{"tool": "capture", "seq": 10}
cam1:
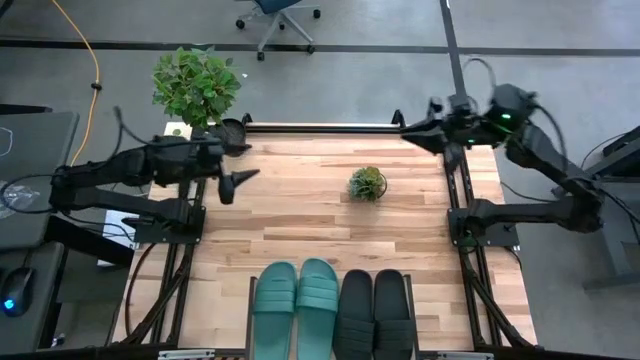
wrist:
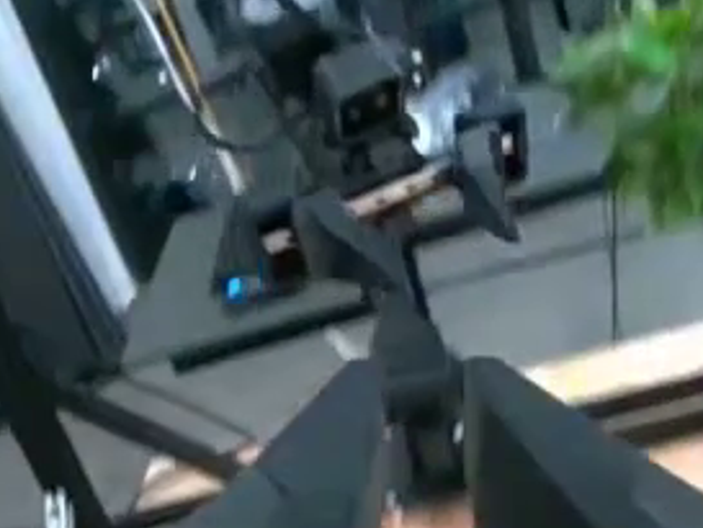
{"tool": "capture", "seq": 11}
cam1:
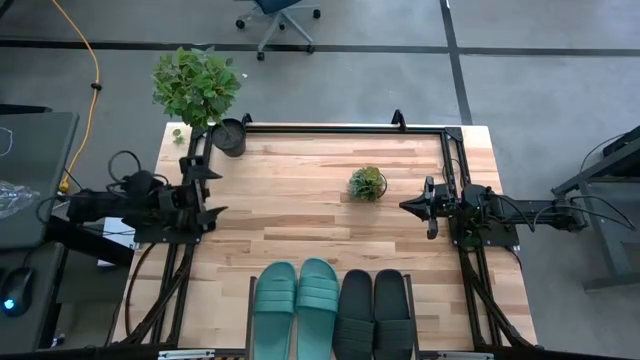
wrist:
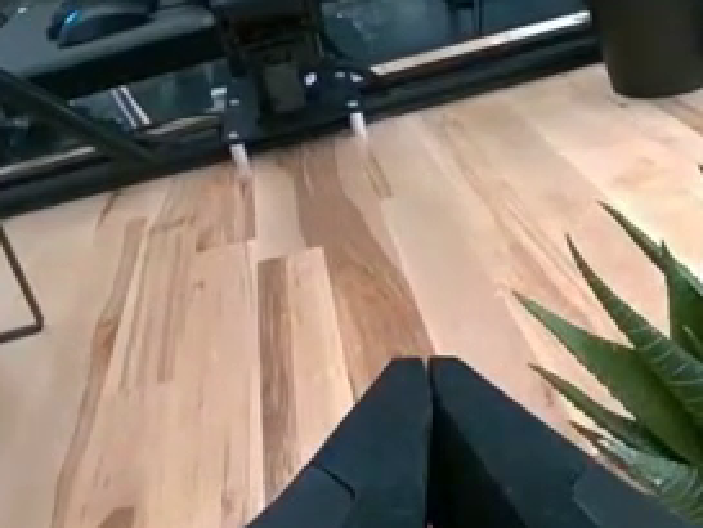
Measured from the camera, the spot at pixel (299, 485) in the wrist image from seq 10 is 7 cm away.
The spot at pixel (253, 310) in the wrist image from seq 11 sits 49 cm from the camera.
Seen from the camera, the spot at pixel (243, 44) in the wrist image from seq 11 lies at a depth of 71 cm.
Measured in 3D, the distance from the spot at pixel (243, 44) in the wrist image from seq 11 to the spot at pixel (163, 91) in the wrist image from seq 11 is 43 cm.
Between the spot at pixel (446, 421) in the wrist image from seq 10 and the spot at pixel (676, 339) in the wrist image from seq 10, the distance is 32 cm.
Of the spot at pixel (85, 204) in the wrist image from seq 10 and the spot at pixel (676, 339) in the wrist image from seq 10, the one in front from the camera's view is the spot at pixel (676, 339) in the wrist image from seq 10.
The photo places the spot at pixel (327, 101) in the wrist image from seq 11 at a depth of 75 cm.
